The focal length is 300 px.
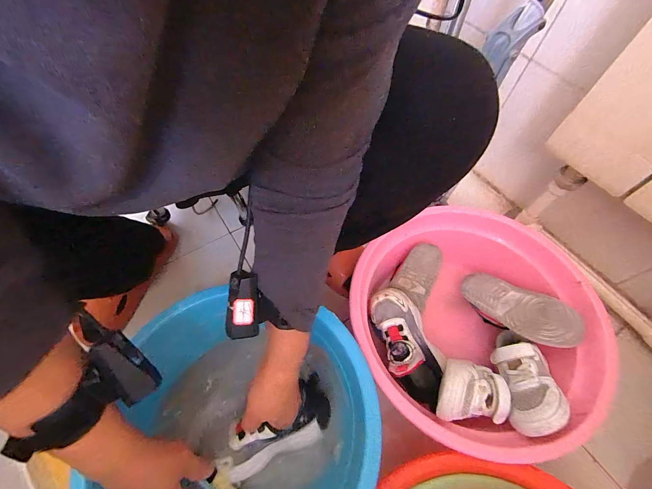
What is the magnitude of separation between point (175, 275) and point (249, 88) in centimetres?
54.5

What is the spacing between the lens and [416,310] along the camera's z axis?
0.49 m

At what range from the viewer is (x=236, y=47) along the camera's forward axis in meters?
0.14

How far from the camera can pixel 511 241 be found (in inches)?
20.68

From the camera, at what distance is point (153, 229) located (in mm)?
590

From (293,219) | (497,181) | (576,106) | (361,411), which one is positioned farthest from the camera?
(497,181)

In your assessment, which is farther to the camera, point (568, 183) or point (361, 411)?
point (568, 183)

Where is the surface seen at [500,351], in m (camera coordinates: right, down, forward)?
(0.271, 0.167, 0.460)

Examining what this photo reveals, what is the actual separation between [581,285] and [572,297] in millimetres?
22

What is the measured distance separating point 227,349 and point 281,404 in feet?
0.53

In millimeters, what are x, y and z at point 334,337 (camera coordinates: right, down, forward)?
(12, 125, 398)

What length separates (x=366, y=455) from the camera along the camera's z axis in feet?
1.07

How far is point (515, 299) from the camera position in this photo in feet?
1.60

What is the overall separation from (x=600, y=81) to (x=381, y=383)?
505 mm

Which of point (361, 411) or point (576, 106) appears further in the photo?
point (576, 106)

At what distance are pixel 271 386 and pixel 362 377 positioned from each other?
0.11 metres

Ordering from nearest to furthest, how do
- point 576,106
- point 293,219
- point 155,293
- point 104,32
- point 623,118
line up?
point 104,32, point 293,219, point 623,118, point 576,106, point 155,293

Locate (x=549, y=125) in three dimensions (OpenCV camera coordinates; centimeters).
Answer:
(37.9, -20.1, 50.1)

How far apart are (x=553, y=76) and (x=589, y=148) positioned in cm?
14.4

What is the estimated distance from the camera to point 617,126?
0.40 meters

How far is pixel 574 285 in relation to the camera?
0.46 metres

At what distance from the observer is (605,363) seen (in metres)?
0.40

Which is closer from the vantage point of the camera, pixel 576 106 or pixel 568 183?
pixel 576 106
